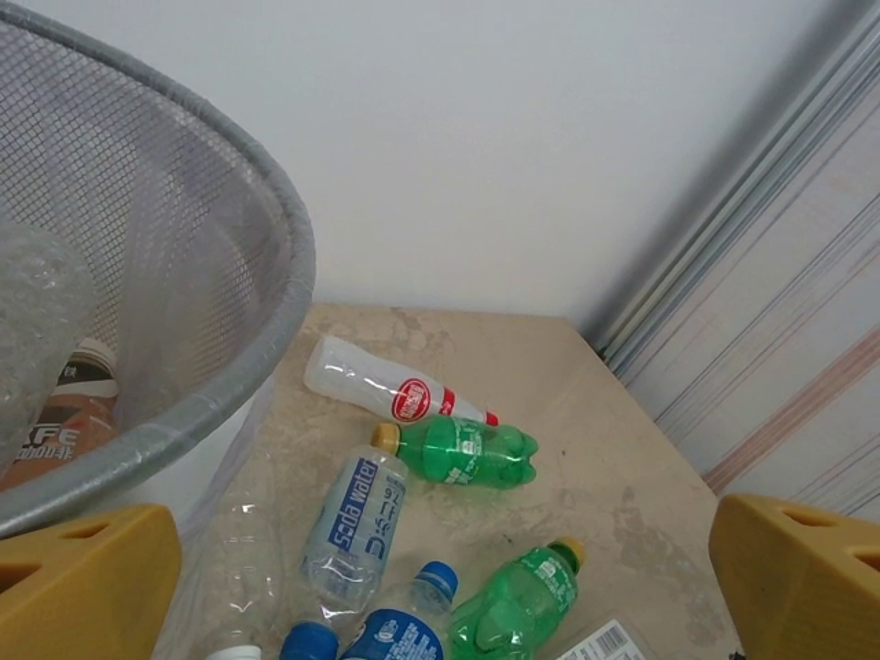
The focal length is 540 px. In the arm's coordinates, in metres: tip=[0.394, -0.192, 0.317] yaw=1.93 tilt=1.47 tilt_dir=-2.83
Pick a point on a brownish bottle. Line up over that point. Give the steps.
Brownish bottle: pixel (62, 414)
Going straight down, the gripper lands: below the picture
Gap right in the picture ≈ -0.110 m
Gap up in the picture ≈ 0.101 m
Picture right, in the arm's axes = (cos(yaw), sin(yaw)) = (cos(1.93), sin(1.93)) = (-0.352, 0.936)
Picture up, in the arm's axes = (-sin(yaw), cos(yaw)) = (-0.936, -0.352)
Move = gap right × picture right + gap up × picture up = -0.110 × (-0.352, 0.936) + 0.101 × (-0.936, -0.352) = (-0.056, -0.139) m
Goal = tip + move = (0.394, -0.192) + (-0.056, -0.139) = (0.338, -0.331) m
Length of the move = √((-0.056)² + (-0.139)²) = 0.150 m
Lined up before the move (within 0.02 m)? 0.150 ≥ 0.02, so no
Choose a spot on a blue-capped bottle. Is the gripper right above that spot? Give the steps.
Blue-capped bottle: pixel (400, 626)
Going straight down, the gripper lands: below the picture
Gap right in the picture ≈ 0.086 m
Gap up in the picture ≈ 0.113 m
Picture right, in the arm's axes = (cos(yaw), sin(yaw)) = (cos(1.93), sin(1.93)) = (-0.352, 0.936)
Picture up, in the arm's axes = (-sin(yaw), cos(yaw)) = (-0.936, -0.352)
Move = gap right × picture right + gap up × picture up = 0.086 × (-0.352, 0.936) + 0.113 × (-0.936, -0.352) = (-0.136, 0.041) m
Goal = tip + move = (0.394, -0.192) + (-0.136, 0.041) = (0.258, -0.151) m
Length of the move = √((-0.136)² + 0.041²) = 0.142 m
Lined up (within 0.02 m)? 0.142 ≥ 0.02, so no
